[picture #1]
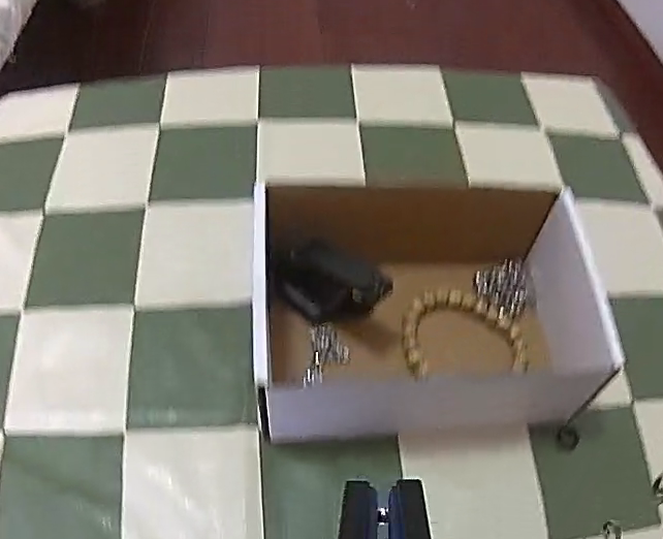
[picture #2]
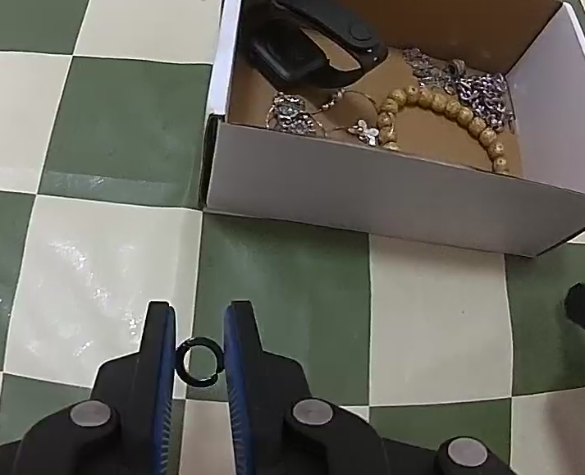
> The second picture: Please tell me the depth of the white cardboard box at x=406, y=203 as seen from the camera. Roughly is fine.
about 198 mm
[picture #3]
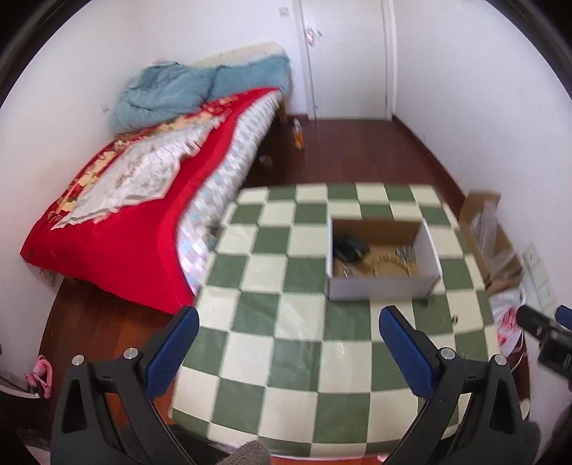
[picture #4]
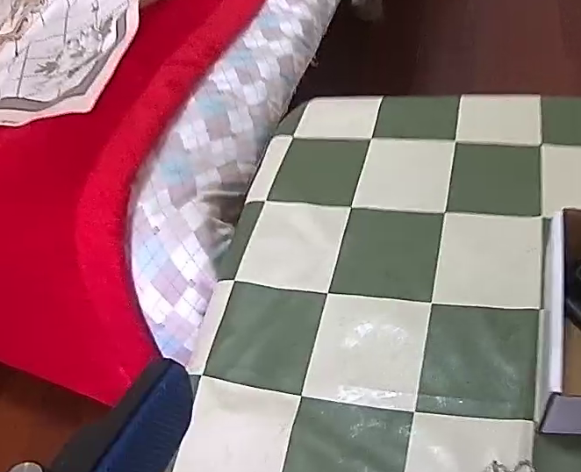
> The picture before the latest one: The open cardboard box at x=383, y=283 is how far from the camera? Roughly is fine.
about 301 mm
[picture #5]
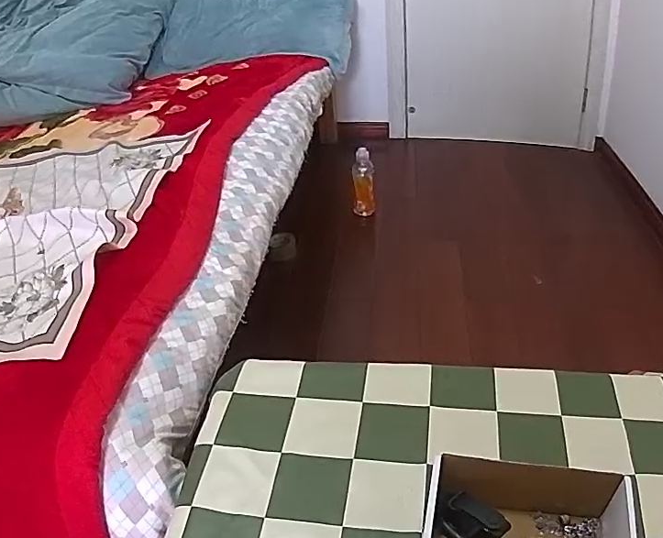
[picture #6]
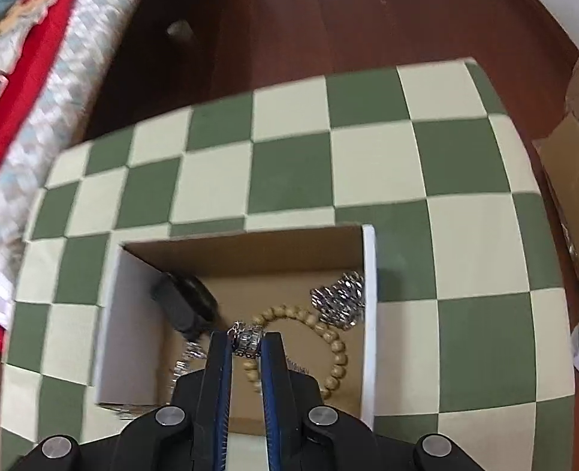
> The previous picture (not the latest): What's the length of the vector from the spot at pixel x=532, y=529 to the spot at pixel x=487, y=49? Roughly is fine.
about 2199 mm
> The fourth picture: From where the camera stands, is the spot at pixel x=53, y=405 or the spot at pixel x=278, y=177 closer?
the spot at pixel x=278, y=177
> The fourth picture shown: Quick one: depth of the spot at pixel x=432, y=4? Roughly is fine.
about 1409 mm
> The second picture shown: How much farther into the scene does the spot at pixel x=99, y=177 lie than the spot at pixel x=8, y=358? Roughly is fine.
about 35 mm
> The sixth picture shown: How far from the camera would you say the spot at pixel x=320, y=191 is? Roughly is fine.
about 311 mm
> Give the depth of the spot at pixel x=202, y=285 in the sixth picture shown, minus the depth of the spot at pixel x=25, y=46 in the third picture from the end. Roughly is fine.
-471 mm
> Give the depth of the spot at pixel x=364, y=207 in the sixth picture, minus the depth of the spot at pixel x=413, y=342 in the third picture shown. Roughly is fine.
221 mm
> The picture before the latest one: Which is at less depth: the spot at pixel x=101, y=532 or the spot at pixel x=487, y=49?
the spot at pixel x=101, y=532
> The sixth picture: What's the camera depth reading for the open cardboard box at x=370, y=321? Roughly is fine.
about 190 mm
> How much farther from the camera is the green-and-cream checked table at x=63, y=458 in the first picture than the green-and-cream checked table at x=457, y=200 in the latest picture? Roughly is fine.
44 mm
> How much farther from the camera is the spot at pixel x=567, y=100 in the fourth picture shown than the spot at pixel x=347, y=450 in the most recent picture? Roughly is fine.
380 mm
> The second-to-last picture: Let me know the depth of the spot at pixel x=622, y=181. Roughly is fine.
about 2107 mm
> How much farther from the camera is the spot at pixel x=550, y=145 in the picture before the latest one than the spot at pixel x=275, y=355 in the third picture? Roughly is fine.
2152 mm
